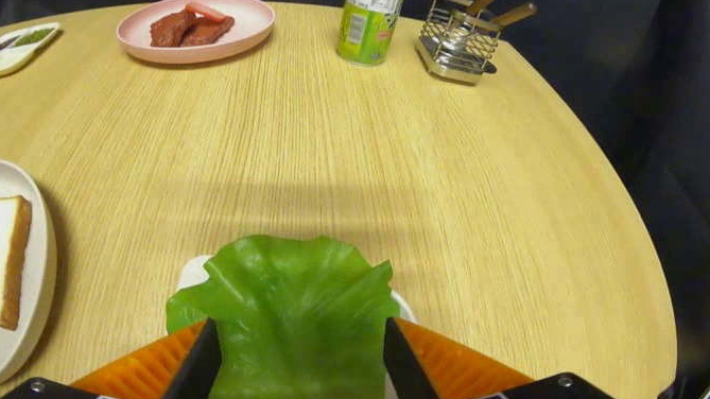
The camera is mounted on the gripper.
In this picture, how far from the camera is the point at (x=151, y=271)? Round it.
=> 19 cm
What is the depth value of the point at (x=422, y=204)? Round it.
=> 27 cm
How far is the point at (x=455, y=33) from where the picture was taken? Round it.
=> 37 cm
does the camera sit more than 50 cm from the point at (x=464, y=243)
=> no
